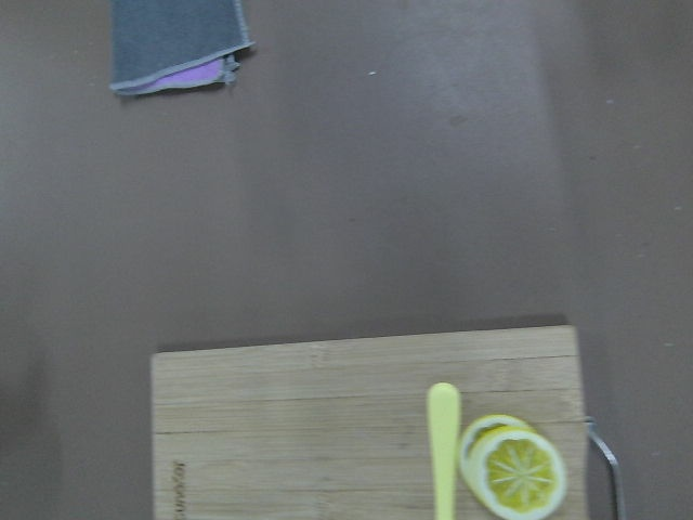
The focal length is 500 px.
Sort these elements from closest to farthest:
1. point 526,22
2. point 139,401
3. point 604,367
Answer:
point 604,367
point 526,22
point 139,401

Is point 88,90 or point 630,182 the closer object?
point 630,182

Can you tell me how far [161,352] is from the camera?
0.432 meters

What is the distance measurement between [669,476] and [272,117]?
40.3cm

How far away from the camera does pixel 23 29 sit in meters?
0.496

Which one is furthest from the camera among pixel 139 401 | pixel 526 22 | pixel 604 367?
pixel 139 401

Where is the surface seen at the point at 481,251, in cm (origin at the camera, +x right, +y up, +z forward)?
(10.2, 0.5, 38.2)

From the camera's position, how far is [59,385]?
0.450 meters

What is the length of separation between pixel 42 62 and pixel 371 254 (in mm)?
379

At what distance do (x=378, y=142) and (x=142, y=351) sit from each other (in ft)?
0.887

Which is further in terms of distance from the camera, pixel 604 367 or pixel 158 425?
pixel 158 425

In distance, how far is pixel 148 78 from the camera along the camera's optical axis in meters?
0.450

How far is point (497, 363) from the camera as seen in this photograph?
0.356 meters

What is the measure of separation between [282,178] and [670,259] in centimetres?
30.0

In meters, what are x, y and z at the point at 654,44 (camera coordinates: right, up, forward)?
(0.227, 0.158, 0.369)

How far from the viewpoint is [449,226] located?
1.276 ft

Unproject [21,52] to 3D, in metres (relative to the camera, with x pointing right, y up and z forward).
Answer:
(-0.324, 0.204, 0.494)

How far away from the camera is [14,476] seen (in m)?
0.451

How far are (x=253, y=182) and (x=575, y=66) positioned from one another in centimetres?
27.0

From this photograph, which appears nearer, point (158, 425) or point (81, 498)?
point (158, 425)

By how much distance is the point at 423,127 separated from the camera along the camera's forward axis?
0.401 metres

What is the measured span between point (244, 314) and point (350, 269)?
0.098 m

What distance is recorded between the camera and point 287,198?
420 mm
